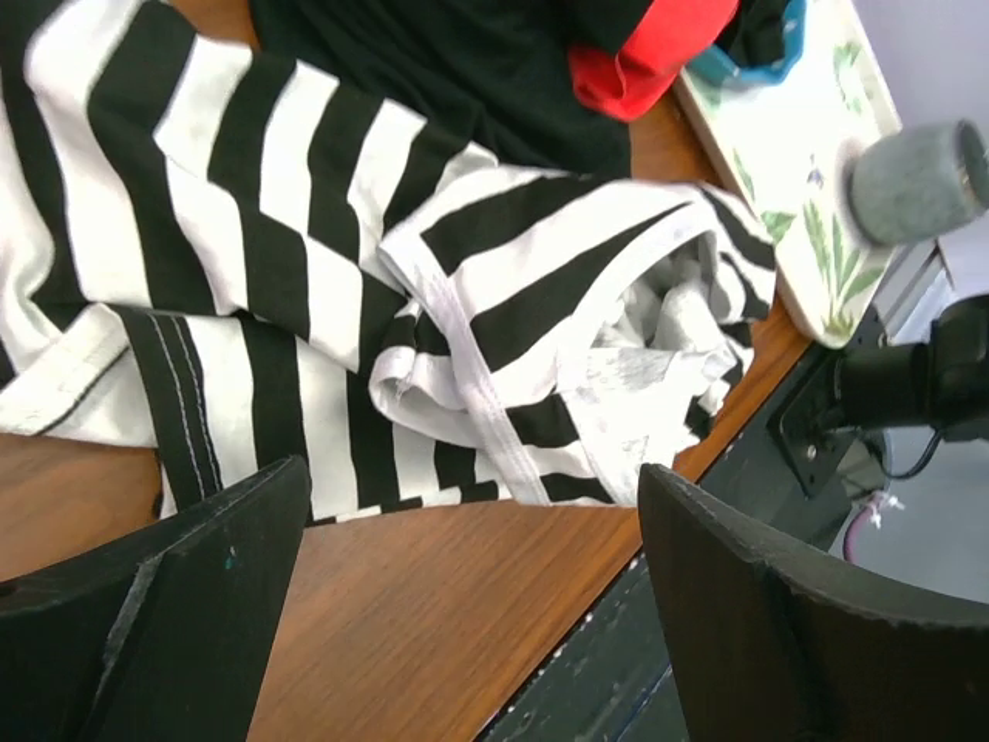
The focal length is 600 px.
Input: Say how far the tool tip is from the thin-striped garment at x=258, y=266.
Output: 4.0 inches
